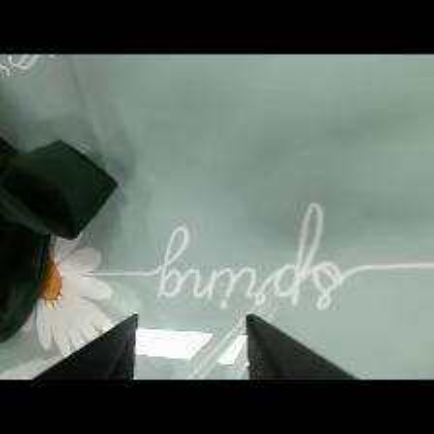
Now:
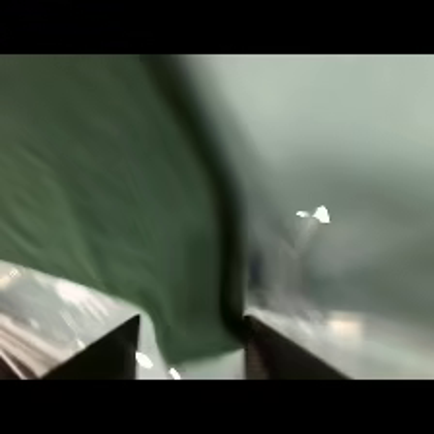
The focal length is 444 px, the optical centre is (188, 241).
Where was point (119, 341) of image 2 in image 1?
on the gripper
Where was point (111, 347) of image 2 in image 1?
on the gripper
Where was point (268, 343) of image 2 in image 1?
on the gripper
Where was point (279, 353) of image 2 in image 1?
on the gripper
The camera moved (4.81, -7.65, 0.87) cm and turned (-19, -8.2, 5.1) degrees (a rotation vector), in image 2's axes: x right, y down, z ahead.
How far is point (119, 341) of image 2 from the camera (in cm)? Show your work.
In image 1: it moves with the camera, so can't triangulate
Estimated depth: about 16.0 cm
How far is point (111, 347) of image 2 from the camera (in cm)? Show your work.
In image 1: it moves with the camera, so can't triangulate
Estimated depth: about 15.5 cm
